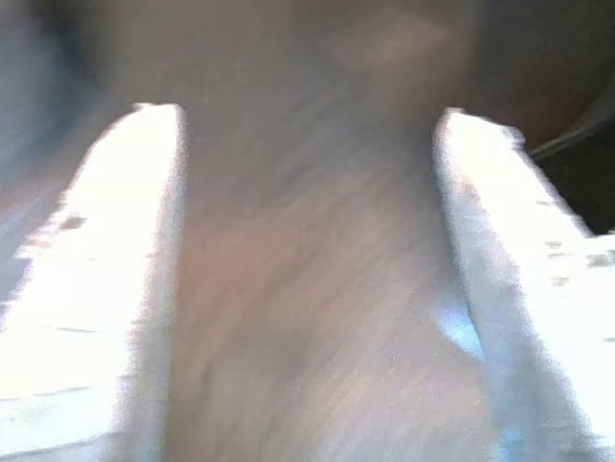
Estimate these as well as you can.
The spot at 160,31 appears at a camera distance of 50.0 centimetres.
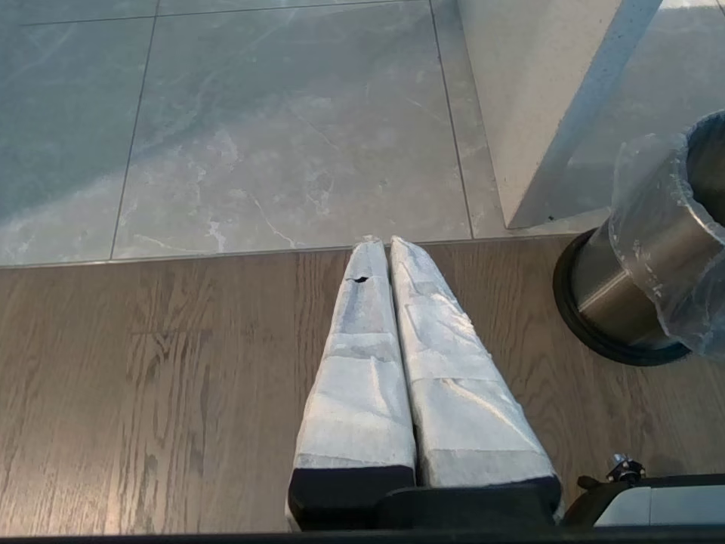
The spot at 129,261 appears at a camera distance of 82.0 centimetres.
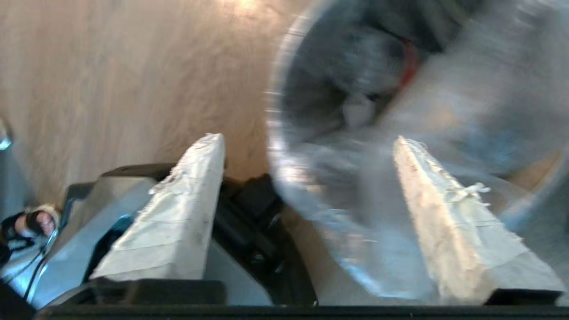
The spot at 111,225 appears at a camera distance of 46.8 centimetres.
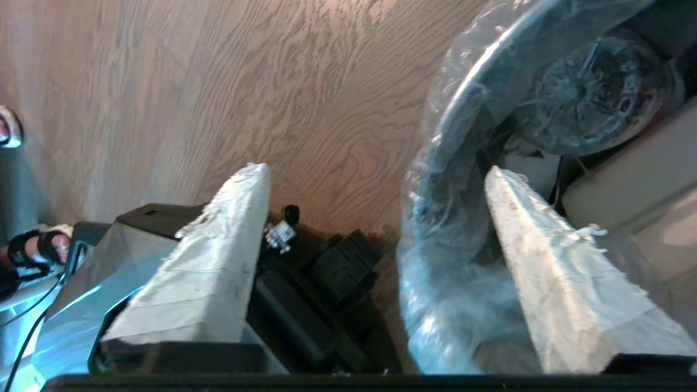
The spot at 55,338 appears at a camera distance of 52.8 centimetres.
